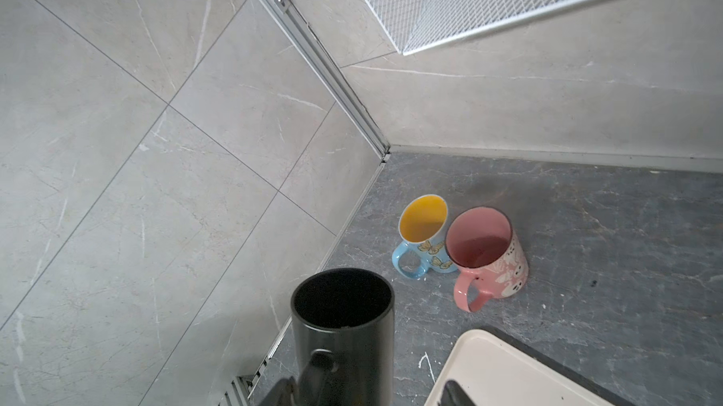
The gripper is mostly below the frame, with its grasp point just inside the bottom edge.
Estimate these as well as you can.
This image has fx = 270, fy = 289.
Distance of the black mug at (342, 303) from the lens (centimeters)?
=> The camera is 23.0 centimetres from the black mug.
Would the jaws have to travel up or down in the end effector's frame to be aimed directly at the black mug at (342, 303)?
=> Shift down.
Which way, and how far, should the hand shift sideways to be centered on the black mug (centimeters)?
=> Roughly 1.8 centimetres left.
